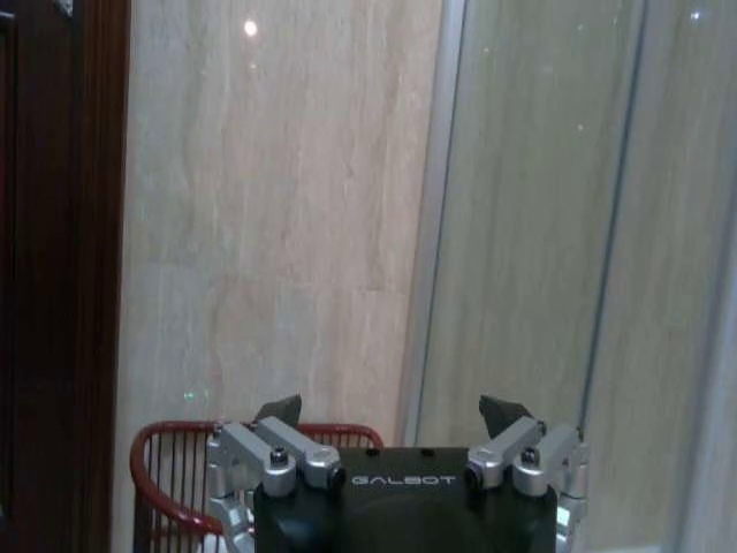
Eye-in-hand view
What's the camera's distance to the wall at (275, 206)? 25.2 in
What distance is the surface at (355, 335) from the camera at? 27.7 in
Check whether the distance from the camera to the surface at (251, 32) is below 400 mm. no
